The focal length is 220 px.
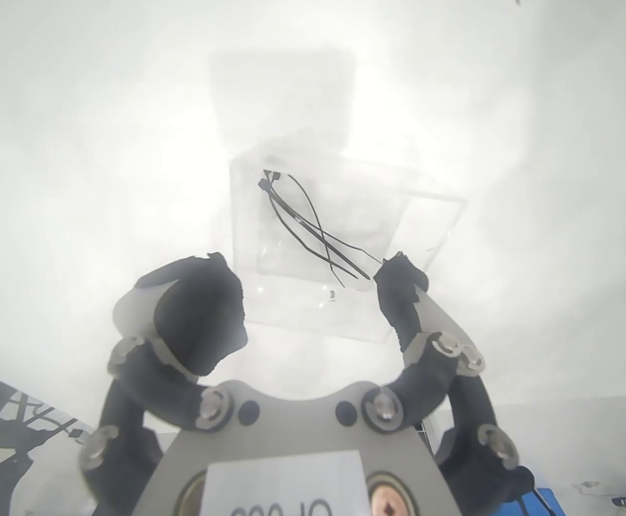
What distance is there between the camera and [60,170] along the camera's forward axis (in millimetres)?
131

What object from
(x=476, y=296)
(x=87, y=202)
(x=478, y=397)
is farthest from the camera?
(x=476, y=296)

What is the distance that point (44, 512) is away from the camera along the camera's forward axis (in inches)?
101.26

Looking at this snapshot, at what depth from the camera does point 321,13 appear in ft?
0.303

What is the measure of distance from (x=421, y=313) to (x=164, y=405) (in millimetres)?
93

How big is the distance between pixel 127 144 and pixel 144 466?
0.149 meters

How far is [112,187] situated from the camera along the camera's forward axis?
136 millimetres

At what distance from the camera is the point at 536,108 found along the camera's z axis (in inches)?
4.30

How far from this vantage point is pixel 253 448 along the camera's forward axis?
5.8 centimetres

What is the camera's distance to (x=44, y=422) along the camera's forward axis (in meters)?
1.988

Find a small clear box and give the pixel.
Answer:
[425,225]

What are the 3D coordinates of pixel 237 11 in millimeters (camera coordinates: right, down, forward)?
(-33, -105, 92)

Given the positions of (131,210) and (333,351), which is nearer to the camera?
(131,210)

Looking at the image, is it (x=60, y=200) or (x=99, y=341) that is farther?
(x=99, y=341)

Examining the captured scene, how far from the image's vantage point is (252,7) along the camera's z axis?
0.299 feet

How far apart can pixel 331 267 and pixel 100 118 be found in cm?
16.1

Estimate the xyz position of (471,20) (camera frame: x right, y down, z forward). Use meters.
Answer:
(0.064, -0.097, 0.093)

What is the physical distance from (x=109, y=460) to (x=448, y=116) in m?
0.179
